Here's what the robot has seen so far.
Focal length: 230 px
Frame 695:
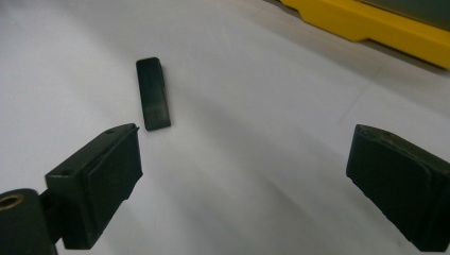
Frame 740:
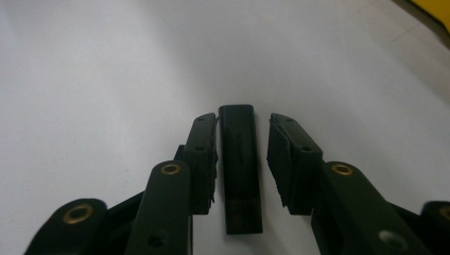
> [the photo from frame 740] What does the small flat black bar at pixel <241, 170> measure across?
1.6 centimetres
